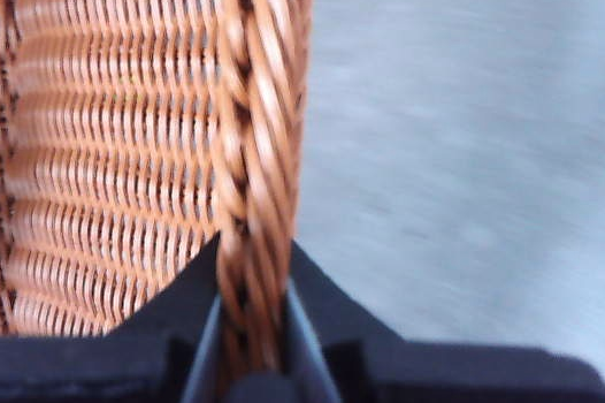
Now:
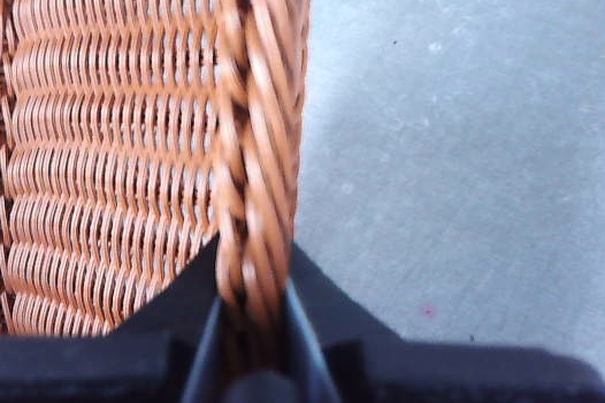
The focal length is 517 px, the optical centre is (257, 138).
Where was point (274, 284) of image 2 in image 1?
moved
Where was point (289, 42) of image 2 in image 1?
moved
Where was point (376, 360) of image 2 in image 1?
on the gripper
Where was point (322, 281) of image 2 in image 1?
on the gripper
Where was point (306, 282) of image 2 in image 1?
on the gripper
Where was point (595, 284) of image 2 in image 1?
out of view
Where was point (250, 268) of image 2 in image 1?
moved
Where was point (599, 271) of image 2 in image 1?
out of view
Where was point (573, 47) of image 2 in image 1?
out of view
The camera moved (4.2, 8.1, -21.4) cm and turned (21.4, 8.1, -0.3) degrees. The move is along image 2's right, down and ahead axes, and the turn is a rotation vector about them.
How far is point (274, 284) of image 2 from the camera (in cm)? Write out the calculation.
Match in image 1: it moved, so can't triangulate
Depth by eye: about 9.1 cm
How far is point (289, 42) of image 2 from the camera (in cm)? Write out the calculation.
Match in image 1: it moved, so can't triangulate
Depth by eye: about 8.9 cm
